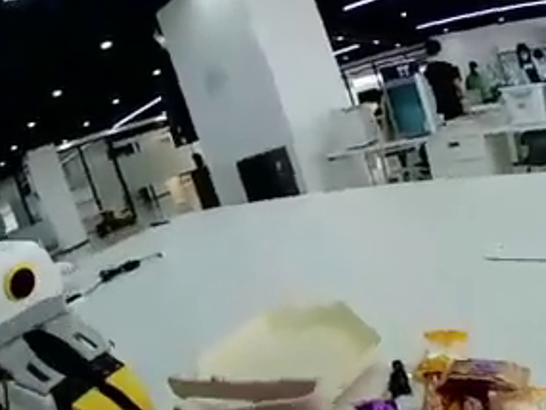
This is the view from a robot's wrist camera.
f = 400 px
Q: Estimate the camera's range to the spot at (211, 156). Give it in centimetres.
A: 369.2 centimetres
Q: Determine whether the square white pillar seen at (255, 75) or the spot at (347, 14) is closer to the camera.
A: the square white pillar seen at (255, 75)
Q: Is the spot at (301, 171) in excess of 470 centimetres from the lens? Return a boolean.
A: false
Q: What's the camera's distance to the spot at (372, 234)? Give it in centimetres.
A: 84.8 centimetres
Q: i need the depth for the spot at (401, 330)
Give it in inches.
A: 17.8 inches
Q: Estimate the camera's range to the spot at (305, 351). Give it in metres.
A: 0.455 metres
